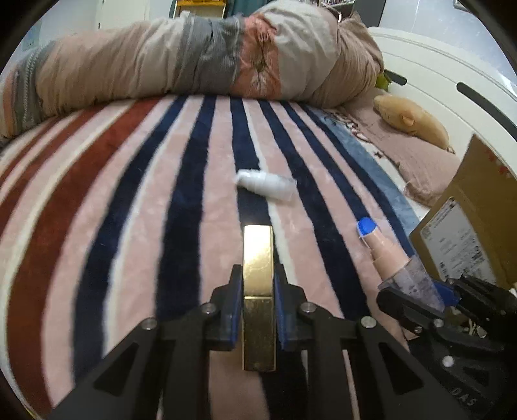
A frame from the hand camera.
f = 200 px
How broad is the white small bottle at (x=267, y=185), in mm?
23 mm.
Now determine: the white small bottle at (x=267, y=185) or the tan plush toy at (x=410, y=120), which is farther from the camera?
The tan plush toy.
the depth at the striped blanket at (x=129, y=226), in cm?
14.7 cm.
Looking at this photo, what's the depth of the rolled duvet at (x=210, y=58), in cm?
33.6 cm.
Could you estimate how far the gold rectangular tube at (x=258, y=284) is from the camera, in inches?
4.4 in.
